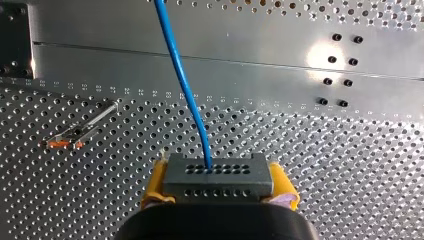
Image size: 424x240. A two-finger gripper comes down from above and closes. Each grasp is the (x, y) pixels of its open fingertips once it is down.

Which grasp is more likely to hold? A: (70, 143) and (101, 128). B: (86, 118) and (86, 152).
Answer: B

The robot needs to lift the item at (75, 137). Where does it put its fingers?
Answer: [[71, 157], [80, 111]]

